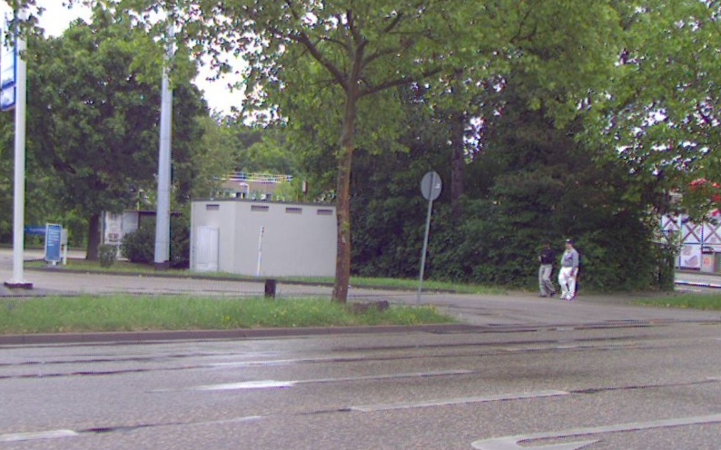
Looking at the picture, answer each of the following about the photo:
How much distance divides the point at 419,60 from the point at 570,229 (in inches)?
598

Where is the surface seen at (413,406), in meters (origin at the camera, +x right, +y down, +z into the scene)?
(0.48, 1.70, 8.88)

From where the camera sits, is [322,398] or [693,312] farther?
[693,312]

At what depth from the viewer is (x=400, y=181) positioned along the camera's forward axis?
3702 cm

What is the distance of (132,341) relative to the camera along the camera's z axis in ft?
48.8

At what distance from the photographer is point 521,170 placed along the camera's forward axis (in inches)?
1226

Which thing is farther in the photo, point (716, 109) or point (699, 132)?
point (699, 132)

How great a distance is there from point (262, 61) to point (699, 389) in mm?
12389

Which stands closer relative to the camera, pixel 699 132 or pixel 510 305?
pixel 510 305

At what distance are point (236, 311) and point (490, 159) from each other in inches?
907

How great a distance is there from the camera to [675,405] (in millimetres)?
9807

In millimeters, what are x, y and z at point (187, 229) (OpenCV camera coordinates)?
(-6425, 153, 32760)

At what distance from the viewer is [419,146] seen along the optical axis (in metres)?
38.6

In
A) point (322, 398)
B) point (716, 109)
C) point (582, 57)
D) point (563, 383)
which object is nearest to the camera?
point (322, 398)

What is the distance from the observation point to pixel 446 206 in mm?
36632

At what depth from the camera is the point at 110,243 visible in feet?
105

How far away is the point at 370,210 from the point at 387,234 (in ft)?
4.07

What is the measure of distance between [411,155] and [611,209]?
7.60 m

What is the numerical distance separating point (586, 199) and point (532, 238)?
2.31 metres

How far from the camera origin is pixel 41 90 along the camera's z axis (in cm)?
3060

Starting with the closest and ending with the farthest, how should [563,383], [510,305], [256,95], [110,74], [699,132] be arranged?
[563,383], [256,95], [510,305], [699,132], [110,74]

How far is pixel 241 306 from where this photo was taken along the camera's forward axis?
1696 centimetres

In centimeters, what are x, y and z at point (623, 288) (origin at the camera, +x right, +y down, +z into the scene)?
(863, 207, 3242)
